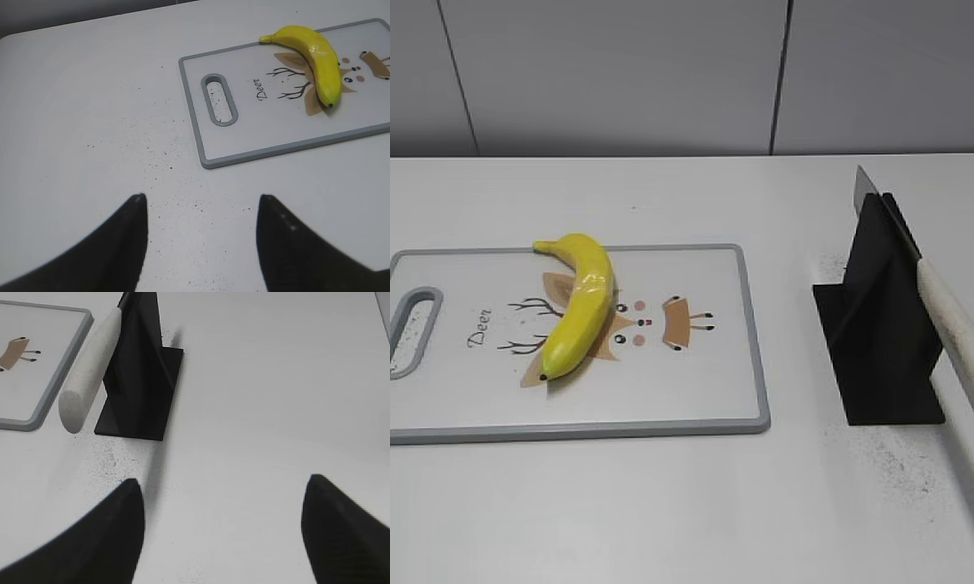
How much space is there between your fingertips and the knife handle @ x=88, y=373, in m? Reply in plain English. approx 0.185 m
